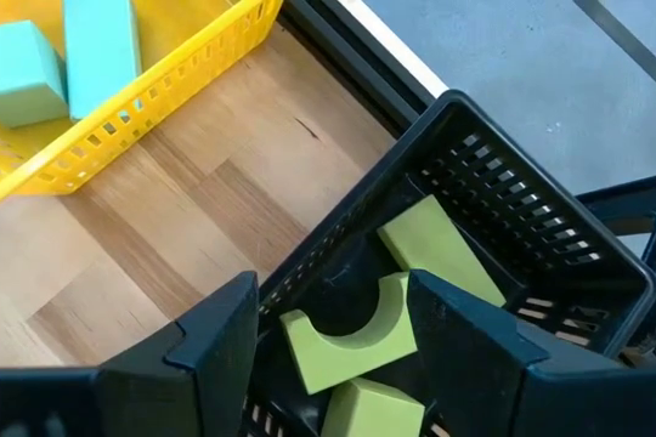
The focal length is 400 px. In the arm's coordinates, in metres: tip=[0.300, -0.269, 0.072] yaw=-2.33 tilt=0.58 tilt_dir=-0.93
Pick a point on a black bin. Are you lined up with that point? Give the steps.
Black bin: pixel (536, 231)
Spot straight below the gripper: (304, 294)
Gap right in the image ≈ 0.098 m
Gap up in the image ≈ 0.027 m
Image right, in the arm's axes = (cos(yaw), sin(yaw)) = (cos(-2.33), sin(-2.33)) = (-0.688, -0.725)
Image up, in the arm's axes = (-sin(yaw), cos(yaw)) = (0.725, -0.688)
Move = gap right × image right + gap up × image up = 0.098 × (-0.688, -0.725) + 0.027 × (0.725, -0.688) = (-0.048, -0.090) m
New position = tip + move = (0.300, -0.269) + (-0.048, -0.090) = (0.252, -0.359) m
Length of the move = √((-0.048)² + (-0.090)²) = 0.102 m
Lined up (within 0.02 m)? 0.102 ≥ 0.02, so no
